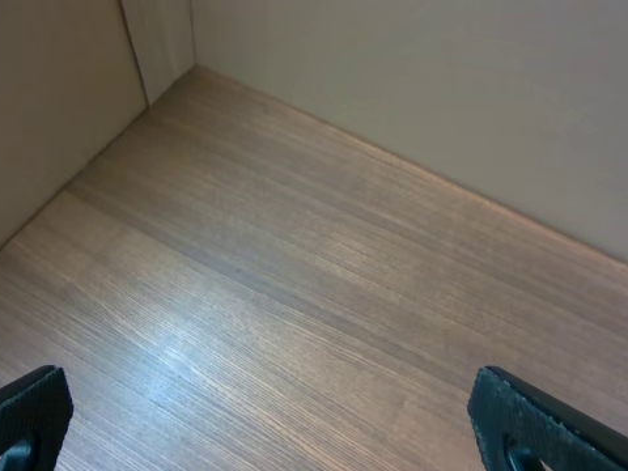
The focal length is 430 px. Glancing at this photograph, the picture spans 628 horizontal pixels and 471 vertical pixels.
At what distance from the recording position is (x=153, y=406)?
0.401 metres

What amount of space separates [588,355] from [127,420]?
48.2 centimetres

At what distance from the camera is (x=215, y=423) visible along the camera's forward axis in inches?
15.80

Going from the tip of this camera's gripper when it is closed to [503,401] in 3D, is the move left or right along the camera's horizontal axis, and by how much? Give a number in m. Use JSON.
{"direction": "right", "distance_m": 0.047}

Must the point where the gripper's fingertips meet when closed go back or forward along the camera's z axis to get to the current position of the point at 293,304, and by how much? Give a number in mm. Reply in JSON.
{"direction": "forward", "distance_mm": 377}

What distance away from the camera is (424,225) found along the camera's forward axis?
0.542m

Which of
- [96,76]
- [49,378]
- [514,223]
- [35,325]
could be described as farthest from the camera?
[514,223]

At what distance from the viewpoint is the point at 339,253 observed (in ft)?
1.674

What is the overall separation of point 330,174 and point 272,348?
243 mm

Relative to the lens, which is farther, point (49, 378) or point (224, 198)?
point (224, 198)

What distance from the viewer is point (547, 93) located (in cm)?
43.8

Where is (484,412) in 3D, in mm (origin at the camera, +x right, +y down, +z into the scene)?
(36, 38, 94)

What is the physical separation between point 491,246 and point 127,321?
1.420ft

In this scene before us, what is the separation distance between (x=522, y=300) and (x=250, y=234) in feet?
1.056

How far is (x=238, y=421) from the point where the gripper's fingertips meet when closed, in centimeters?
34.9

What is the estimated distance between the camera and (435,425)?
1.395 ft

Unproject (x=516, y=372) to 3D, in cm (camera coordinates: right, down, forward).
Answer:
(20.9, 14.3, 46.1)

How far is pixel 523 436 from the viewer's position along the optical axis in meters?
0.081

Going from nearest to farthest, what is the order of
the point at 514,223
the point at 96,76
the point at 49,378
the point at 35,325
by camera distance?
1. the point at 49,378
2. the point at 35,325
3. the point at 96,76
4. the point at 514,223

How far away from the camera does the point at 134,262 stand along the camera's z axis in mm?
475

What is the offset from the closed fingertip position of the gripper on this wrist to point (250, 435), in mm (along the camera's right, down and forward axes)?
(-52, 157, 305)

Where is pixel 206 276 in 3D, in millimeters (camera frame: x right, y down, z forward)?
(-124, 47, 476)

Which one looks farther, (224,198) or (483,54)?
(224,198)

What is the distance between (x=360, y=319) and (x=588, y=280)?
0.278 m

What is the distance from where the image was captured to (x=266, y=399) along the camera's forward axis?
0.418m

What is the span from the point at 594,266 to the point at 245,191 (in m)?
0.433

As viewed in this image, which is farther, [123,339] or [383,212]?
[383,212]
